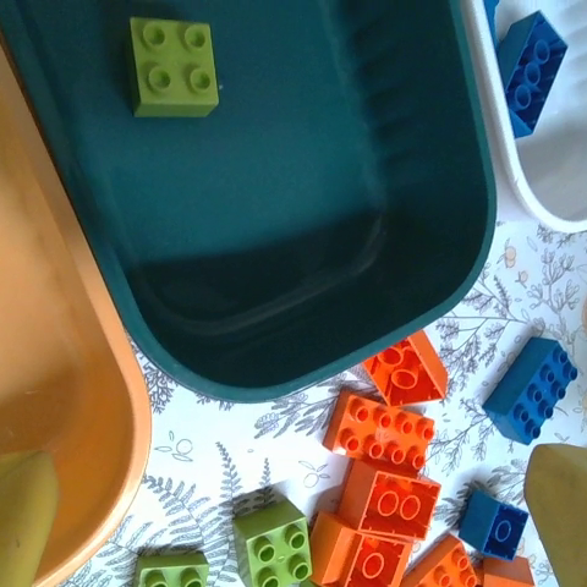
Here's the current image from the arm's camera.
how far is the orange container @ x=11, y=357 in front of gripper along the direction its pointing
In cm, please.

8.4

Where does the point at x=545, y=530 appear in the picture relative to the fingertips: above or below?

below

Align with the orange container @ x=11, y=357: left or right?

left

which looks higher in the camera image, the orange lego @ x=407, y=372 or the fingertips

the orange lego @ x=407, y=372

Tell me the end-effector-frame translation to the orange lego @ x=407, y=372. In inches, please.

2.4 right, 2.8 down and 5.2 forward

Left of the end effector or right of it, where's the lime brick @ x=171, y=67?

left

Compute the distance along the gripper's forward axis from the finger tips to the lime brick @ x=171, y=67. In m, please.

0.136

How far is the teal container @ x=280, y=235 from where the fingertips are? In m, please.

0.151

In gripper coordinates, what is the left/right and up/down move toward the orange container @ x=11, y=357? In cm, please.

10.7 left and 3.0 down

